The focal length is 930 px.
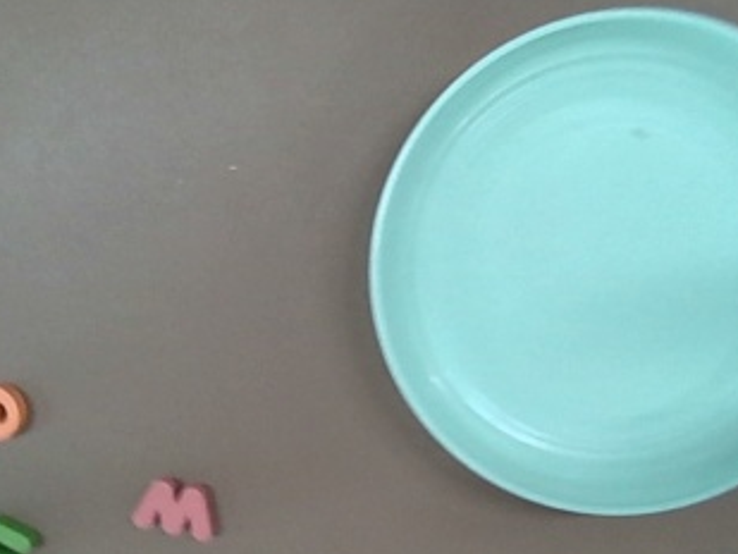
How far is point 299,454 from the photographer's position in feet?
1.335

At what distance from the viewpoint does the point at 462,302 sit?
1.263 feet

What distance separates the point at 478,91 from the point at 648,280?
104 mm

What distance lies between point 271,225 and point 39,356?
12.1cm

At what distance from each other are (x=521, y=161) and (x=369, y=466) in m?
0.147

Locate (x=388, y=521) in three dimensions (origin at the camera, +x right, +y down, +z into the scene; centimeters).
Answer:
(0.9, 11.0, 40.6)

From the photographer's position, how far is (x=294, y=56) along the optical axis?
15.28 inches

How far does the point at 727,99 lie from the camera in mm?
362

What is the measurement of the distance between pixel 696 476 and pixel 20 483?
30.0 centimetres

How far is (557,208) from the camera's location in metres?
0.379

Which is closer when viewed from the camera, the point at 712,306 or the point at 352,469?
the point at 712,306

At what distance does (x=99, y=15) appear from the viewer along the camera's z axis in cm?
39.5

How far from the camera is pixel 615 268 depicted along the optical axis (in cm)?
37.9

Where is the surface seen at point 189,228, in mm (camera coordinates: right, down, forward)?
(-76, -20, 400)

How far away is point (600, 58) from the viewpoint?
36.4 cm

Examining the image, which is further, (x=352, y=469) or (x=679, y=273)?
(x=352, y=469)

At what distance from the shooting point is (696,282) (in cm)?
37.6

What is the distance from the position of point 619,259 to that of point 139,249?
20.3cm

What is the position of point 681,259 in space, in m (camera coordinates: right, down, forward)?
(0.128, -0.007, 0.376)

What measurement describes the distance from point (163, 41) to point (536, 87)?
154 millimetres

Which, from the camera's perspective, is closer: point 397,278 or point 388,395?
point 397,278
